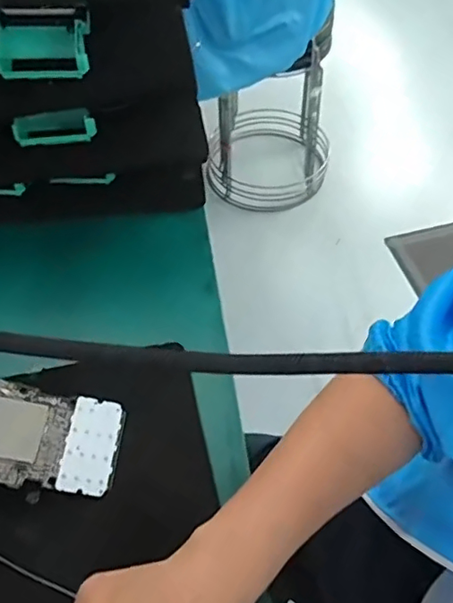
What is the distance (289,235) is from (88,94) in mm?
1268

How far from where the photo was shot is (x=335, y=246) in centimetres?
167.9

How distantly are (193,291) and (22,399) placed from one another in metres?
0.174

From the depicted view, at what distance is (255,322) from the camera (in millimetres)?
1686

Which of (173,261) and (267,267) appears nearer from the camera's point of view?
(173,261)

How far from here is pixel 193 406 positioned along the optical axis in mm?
437

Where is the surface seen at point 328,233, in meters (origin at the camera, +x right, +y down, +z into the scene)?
(0.315, -0.210, 1.679)

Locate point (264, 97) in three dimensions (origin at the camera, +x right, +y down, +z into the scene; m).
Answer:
(0.126, -0.676, 1.768)

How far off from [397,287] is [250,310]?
1.482 feet

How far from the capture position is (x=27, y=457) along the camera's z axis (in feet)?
1.241

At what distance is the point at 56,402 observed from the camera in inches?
15.96

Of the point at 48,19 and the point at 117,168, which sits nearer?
the point at 48,19

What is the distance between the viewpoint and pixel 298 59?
119.5cm

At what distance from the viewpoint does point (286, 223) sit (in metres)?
1.674

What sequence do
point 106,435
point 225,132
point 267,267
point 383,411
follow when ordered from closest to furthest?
point 383,411, point 106,435, point 225,132, point 267,267

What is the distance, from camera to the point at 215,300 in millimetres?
494

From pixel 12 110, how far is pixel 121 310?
0.652ft

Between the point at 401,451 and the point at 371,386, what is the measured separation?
1.81 inches

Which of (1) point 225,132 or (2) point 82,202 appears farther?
(1) point 225,132

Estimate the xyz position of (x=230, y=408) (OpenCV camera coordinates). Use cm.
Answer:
(0.3, 8.3, 43.9)

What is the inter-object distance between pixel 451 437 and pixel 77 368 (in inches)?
10.53

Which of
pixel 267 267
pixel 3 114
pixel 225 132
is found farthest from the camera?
pixel 267 267

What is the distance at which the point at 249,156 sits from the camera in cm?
179.0
